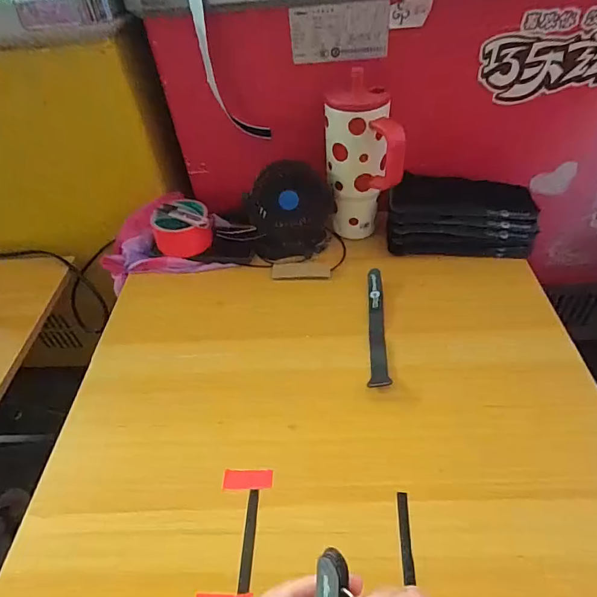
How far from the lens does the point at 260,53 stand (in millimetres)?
564

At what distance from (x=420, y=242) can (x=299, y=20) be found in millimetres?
335

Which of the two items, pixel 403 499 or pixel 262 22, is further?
pixel 262 22

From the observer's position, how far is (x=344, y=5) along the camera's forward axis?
0.528 m

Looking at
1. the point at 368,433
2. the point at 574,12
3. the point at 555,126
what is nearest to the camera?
the point at 368,433

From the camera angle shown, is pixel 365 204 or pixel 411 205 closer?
pixel 365 204

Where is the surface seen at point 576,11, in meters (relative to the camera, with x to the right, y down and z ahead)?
(0.334, -0.344, 0.514)

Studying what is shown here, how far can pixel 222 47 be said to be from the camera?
548mm

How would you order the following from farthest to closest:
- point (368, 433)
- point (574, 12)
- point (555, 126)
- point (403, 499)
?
1. point (555, 126)
2. point (574, 12)
3. point (368, 433)
4. point (403, 499)

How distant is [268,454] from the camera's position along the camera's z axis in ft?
1.493

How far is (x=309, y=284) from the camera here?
0.620 meters

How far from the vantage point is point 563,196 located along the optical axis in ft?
2.311

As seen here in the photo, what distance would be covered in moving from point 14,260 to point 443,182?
2.710 ft

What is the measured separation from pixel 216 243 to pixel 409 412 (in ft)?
1.302

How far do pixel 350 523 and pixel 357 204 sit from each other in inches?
16.72

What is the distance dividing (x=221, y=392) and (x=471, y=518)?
285mm

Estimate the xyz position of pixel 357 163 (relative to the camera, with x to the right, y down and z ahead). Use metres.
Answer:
(0.081, -0.187, 0.592)

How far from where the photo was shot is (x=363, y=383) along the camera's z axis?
19.31 inches

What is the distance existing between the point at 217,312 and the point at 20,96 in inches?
24.09

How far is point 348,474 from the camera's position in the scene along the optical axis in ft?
1.453

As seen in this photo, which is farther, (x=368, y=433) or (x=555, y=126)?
(x=555, y=126)

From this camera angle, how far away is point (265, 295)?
2.022ft

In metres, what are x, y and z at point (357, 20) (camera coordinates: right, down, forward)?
(0.074, -0.349, 0.537)
